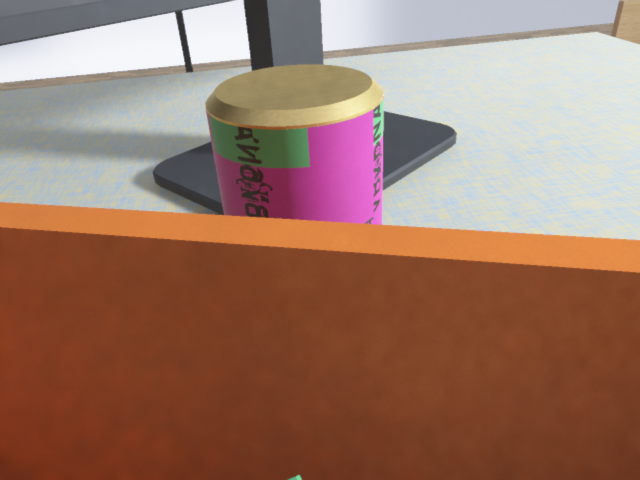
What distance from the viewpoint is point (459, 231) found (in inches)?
4.06

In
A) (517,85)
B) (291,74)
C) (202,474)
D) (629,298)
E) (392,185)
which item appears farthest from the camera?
(517,85)

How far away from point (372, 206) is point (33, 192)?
1.071 feet

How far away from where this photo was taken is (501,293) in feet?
0.318

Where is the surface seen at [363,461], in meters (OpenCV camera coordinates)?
(0.011, 0.057, 0.133)

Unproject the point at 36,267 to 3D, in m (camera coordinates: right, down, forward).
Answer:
(-0.065, 0.006, 0.119)

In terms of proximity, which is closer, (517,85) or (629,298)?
(629,298)

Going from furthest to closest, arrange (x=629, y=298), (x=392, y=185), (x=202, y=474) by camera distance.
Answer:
(x=392, y=185), (x=202, y=474), (x=629, y=298)

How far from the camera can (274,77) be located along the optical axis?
200 mm

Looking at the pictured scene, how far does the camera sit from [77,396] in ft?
0.473

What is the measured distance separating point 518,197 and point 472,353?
281mm

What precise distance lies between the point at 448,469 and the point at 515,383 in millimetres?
34

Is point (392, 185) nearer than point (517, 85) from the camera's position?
Yes

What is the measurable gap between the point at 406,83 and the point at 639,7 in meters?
2.463

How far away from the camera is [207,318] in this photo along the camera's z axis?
117 mm

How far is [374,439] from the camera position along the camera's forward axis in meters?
0.128

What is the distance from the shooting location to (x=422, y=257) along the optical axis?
96 millimetres

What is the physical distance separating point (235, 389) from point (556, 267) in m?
0.079

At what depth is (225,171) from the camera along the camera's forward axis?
18.7 cm

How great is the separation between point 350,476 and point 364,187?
0.317 feet

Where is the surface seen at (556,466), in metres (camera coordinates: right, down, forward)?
(0.054, 0.052, 0.119)

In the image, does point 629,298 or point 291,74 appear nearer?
point 629,298

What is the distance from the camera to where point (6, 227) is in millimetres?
114
